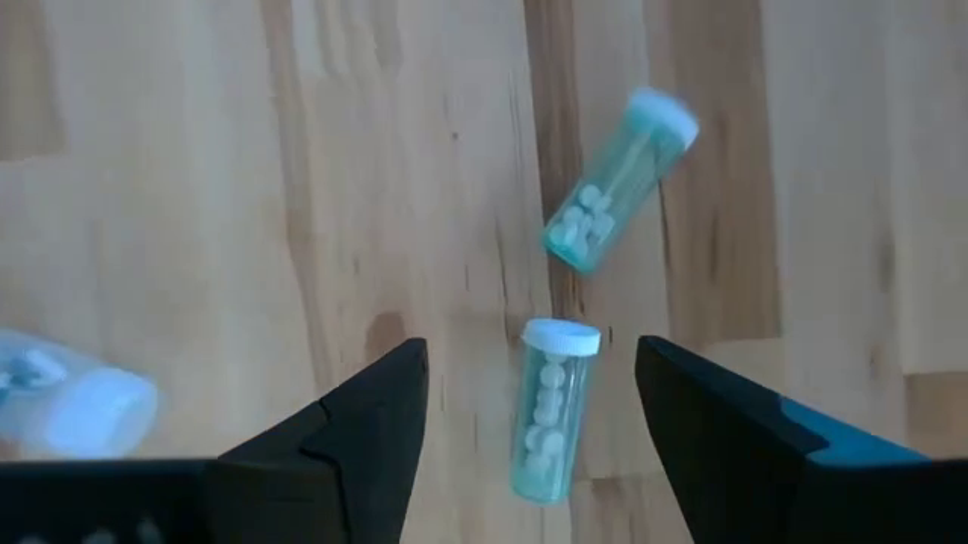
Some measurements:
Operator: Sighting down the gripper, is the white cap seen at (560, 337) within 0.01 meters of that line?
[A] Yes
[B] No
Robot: [B]
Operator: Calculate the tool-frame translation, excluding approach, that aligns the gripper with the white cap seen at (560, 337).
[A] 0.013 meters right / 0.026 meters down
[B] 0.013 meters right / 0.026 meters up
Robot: [A]
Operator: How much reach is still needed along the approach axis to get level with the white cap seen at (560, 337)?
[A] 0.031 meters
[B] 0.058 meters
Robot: [B]
